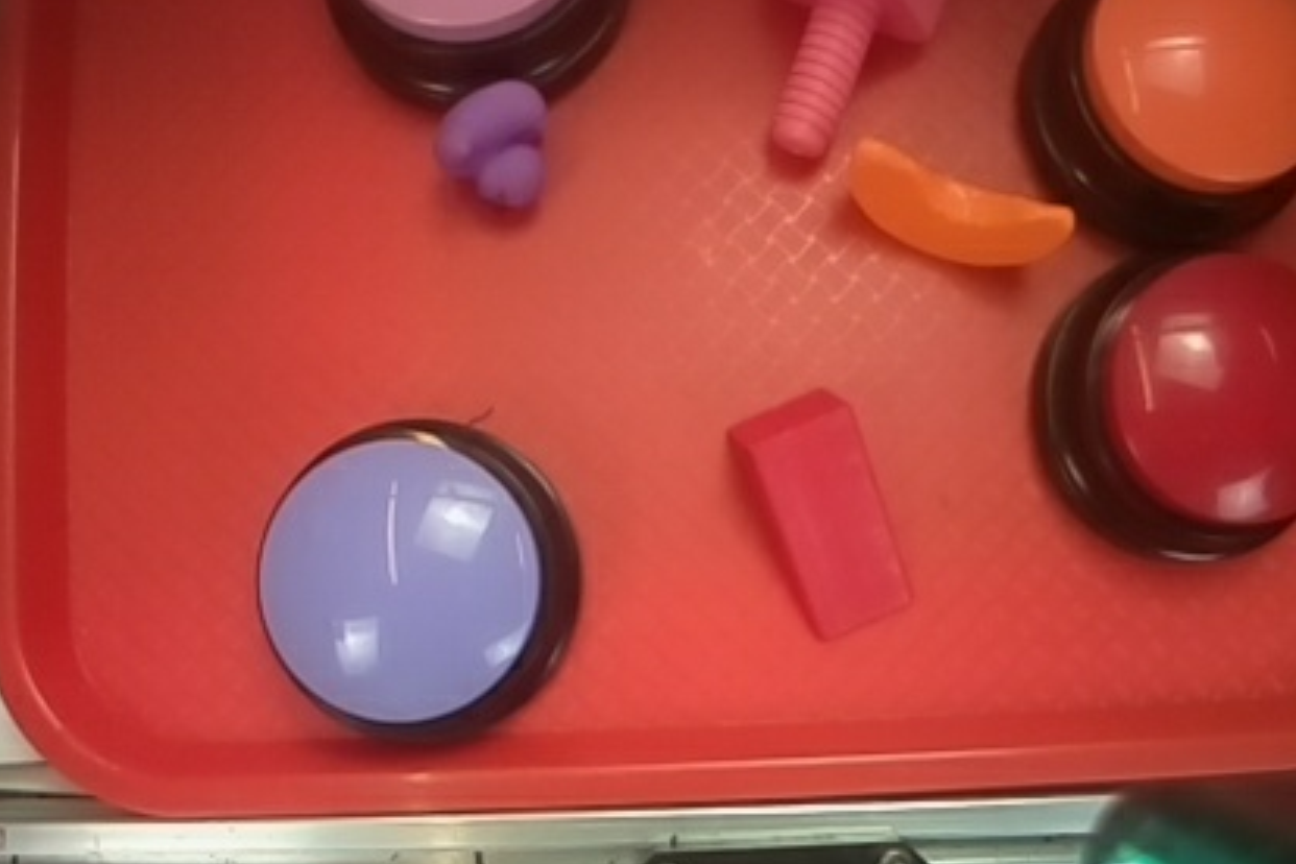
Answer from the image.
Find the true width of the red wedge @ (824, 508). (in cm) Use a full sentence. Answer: To grasp the red wedge @ (824, 508), the gripper must open about 3.1 cm.
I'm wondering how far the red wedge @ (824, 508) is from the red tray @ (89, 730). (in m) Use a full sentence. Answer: Measured in 3D, the distance from the red tray @ (89, 730) to the red wedge @ (824, 508) is 0.211 m.
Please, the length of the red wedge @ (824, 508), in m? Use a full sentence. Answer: Measured along its longest side, the red wedge @ (824, 508) is about 0.065 m.
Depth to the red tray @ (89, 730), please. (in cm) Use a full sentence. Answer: The red tray @ (89, 730) appears at a camera distance of 27.8 cm.
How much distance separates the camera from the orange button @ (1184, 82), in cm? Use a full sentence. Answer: From where the picture was taken, the orange button @ (1184, 82) is about 25.5 cm away.
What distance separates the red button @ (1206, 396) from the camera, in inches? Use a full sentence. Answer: From the lens, the red button @ (1206, 396) is about 10.1 in away.
